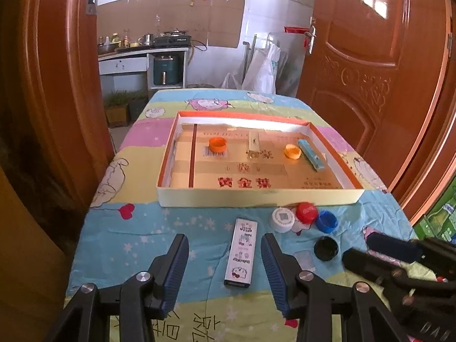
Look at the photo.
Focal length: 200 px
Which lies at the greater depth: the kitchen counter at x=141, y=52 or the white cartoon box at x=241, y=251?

It's the kitchen counter.

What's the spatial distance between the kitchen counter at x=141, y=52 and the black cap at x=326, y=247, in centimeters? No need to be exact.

approx 174 cm

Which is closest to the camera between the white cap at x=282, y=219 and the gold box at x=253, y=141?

The white cap is closer to the camera.

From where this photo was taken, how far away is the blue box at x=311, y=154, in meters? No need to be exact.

The camera is 0.33 m from the blue box at x=311, y=154.

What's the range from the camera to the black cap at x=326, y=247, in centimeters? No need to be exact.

Roughly 20 cm from the viewpoint.

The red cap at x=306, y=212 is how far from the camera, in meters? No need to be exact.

About 0.24 m.

